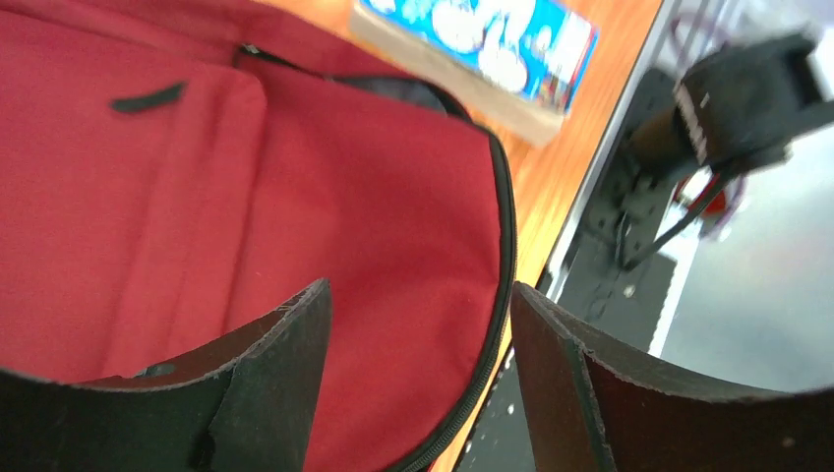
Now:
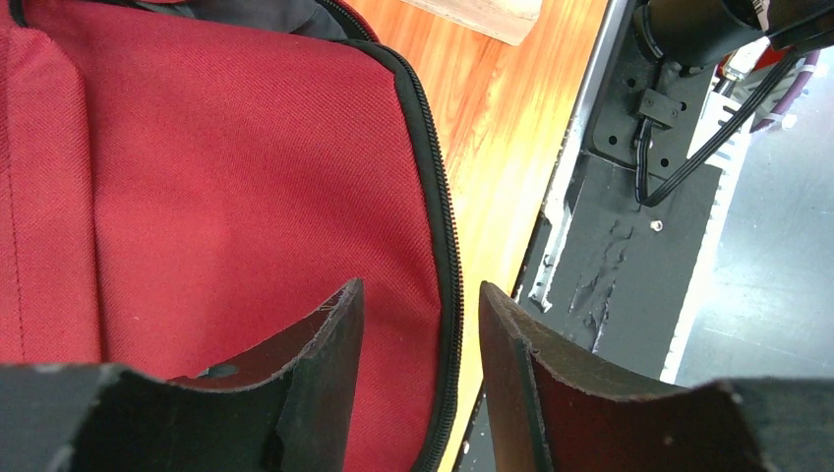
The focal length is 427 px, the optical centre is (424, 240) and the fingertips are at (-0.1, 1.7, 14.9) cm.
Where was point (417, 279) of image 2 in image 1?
[486, 264]
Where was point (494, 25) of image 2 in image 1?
[528, 131]
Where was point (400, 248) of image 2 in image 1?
[476, 241]
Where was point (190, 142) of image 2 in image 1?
[326, 160]
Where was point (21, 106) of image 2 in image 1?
[229, 116]
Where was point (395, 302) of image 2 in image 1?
[467, 279]
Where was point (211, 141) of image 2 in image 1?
[345, 161]
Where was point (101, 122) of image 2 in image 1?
[268, 137]
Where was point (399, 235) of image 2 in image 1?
[476, 233]
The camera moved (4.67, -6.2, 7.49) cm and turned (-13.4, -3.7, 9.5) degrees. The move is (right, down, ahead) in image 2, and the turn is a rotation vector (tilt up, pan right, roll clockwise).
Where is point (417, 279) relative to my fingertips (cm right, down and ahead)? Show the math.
Match in image 1: (486, 264)
Lens distortion: small
Without the rotation = (486, 264) rotated by (13.4, 3.7, -9.5) degrees = (511, 150)
Disparity in y = 150 - 279 = -129 px
Pixels from centre = 150 - 240 = -90 px
Depth = (focal length · move down - pixels from centre · move ahead) / disparity = (427 · (-6.2) - (-90) · 7.49) / (-129) = (-2647.4 - (-674.1)) / (-129) = -1973.3 / (-129) = 15.3 cm
Right of the camera = (x - centre x) · depth / focal length = (417 - 424) · 15.3 / 427 = -0.3 cm
Down from the camera = (y - centre y) · depth / focal length = (279 - 240) · 15.3 / 427 = 1.4 cm
Offset = (right, down, depth) - fingertips = (-0.3, 1.4, 15.3) - (-0.1, 1.7, 14.9) = (-0.2, -0.3, 0.4) cm
Between the fingers? yes
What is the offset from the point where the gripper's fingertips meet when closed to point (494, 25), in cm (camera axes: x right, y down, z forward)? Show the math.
Match in image 1: (528, 131)
Lens distortion: small
Without the rotation = (528, 131) rotated by (13.4, 3.7, -9.5) degrees = (539, -8)
Disparity in x = 539 - 494 = 45 px
Pixels from centre = 539 - 424 = 115 px
Depth = (focal length · move right - pixels from centre · move ahead) / disparity = (427 · 4.67 - 115 · 7.49) / 45 = (1994.09 - 861.35) / 45 = 1132.74 / 45 = 25.2 cm
Right of the camera ≈ 4.1 cm
Down from the camera ≈ -12.9 cm
Offset = (right, down, depth) - fingertips = (4.1, -12.9, 25.2) - (-0.1, 1.7, 14.9) = (4.2, -14.6, 10.3) cm
Between the fingers? no
